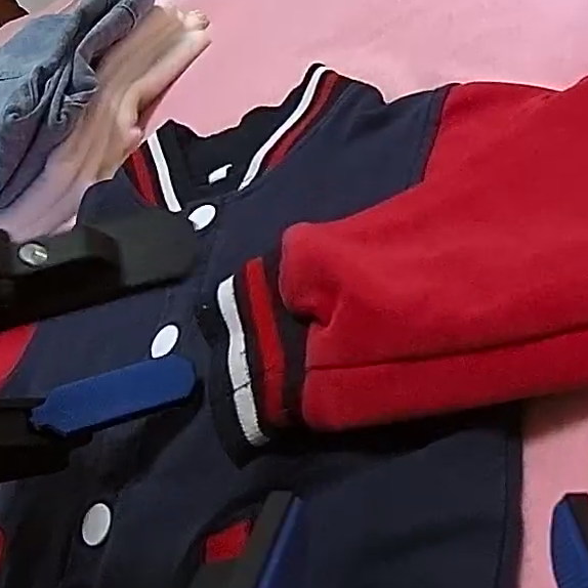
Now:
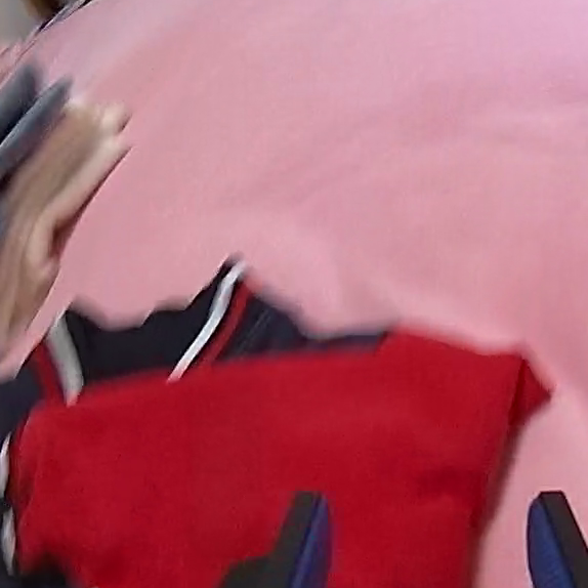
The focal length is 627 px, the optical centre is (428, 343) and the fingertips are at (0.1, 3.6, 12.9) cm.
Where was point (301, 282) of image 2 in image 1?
[376, 77]
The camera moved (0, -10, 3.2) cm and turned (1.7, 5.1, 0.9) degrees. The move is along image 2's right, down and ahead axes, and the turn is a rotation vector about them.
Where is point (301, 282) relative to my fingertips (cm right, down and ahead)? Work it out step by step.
Match in image 1: (376, 77)
Lens distortion: too large to triangulate
Depth ~ 27.7 cm
Right of the camera = (x - centre x) * depth / focal length = (301 - 428) * 27.7 / 627 = -5.6 cm
Down from the camera = (y - centre y) * depth / focal length = (282 - 343) * 27.7 / 627 = -2.7 cm
Offset = (right, down, depth) - fingertips = (-5.6, -2.7, 27.7) - (0.1, 3.6, 12.9) = (-5.7, -6.3, 14.8) cm
Would the fingertips close on that exact spot? no
